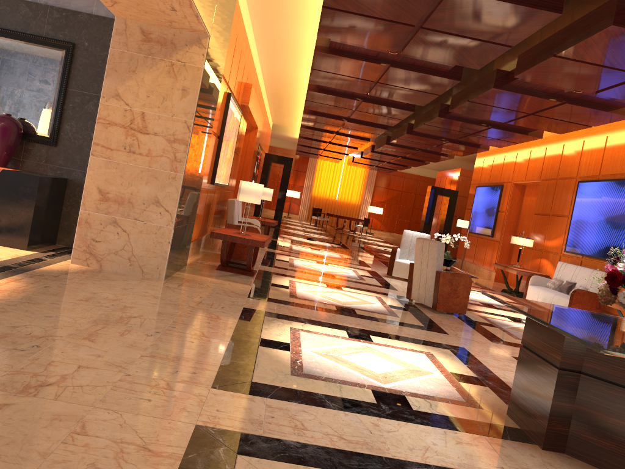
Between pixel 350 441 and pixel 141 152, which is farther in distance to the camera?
pixel 141 152

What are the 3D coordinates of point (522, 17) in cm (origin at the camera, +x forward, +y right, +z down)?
(516, 201, -186)

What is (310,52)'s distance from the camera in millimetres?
11200

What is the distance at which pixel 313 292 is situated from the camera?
7135mm

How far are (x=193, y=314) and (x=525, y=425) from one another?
277 centimetres

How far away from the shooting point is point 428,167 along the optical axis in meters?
29.7

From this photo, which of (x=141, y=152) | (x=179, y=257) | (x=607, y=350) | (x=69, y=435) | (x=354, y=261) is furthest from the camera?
(x=354, y=261)

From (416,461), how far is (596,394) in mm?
1203

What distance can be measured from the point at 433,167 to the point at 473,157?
6.56m

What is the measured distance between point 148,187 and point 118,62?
1.39 meters

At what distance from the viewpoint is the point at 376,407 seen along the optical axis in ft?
11.0

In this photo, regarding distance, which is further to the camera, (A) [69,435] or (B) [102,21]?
(B) [102,21]

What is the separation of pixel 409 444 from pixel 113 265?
4138 mm

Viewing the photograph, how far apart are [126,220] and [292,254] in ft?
18.7

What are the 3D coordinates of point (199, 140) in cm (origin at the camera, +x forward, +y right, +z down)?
(646, -135, -86)

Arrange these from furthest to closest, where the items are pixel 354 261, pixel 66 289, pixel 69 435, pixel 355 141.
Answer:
pixel 355 141, pixel 354 261, pixel 66 289, pixel 69 435

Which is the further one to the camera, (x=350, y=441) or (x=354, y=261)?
(x=354, y=261)

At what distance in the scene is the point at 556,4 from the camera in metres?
4.93

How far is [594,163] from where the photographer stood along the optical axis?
10.5 meters

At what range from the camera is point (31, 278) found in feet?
16.2

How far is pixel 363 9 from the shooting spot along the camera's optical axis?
5.75 metres

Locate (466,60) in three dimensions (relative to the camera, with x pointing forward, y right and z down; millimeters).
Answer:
(6787, 1934, -1915)

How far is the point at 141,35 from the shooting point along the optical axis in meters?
5.89
